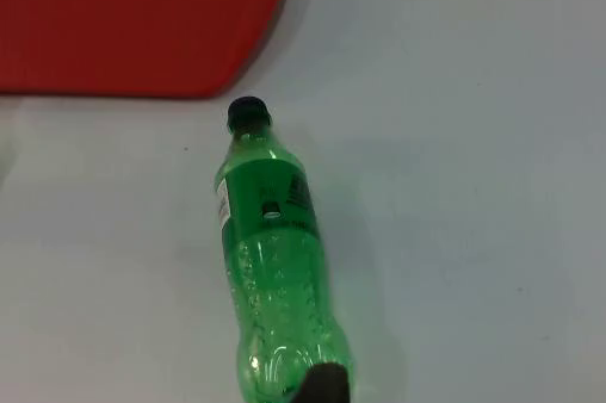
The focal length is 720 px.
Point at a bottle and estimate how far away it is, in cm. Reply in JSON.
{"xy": [290, 329], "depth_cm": 37.1}
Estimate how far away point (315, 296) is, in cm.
39.2
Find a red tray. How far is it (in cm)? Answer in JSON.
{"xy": [144, 10], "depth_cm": 67.6}
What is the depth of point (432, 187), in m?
0.52
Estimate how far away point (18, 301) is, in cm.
47.7
